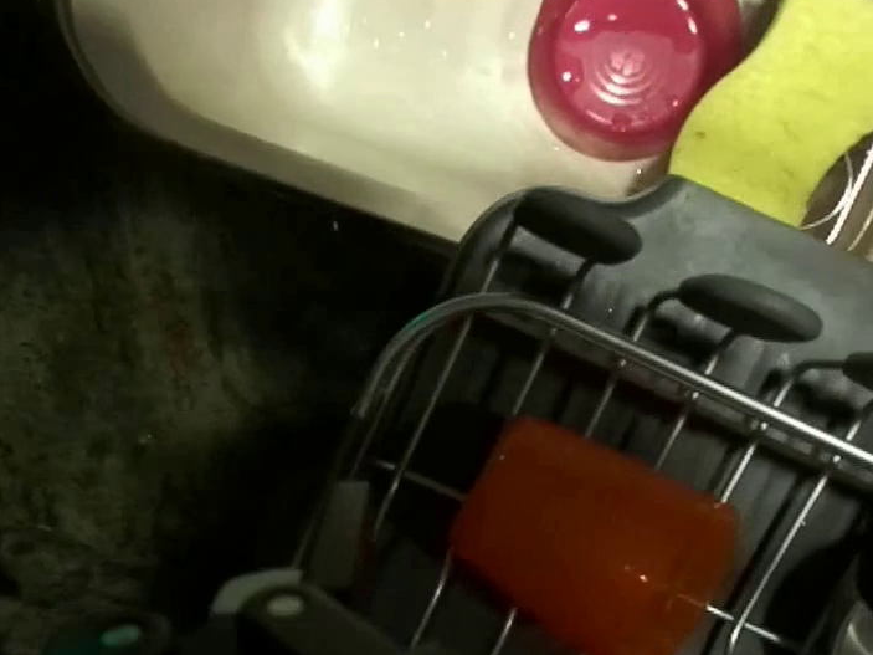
the orange cup width, estimated: 8.9 cm.
true distance the orange cup seen at x=595, y=537 to the dark table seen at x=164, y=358: 22.3 cm.
